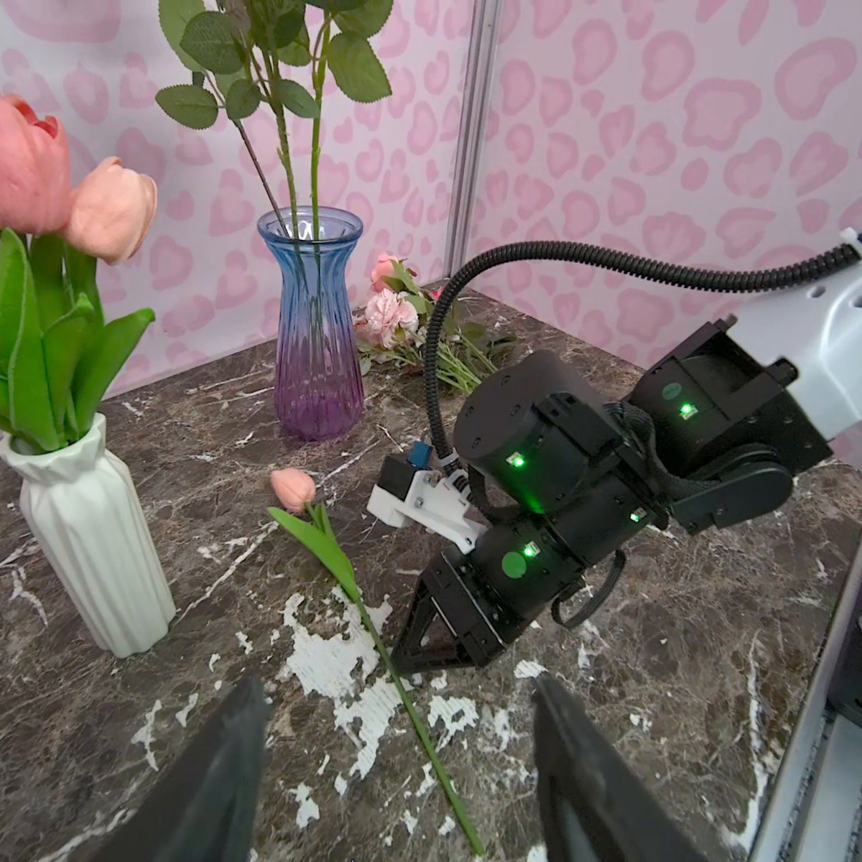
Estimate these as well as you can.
For alignment with the salmon-pink tulip at (18, 187), the direction of travel is left.
I need to move sideways to line up with the pink tulip at (113, 199), and the move is 12.2 centimetres to the left.
The white vase is positioned to the gripper's left.
Along the tool axis, the white vase sits beyond the tool tip by 16.8 centimetres.
From the lens, the salmon-pink tulip at (18, 187) is about 18.0 centimetres away.
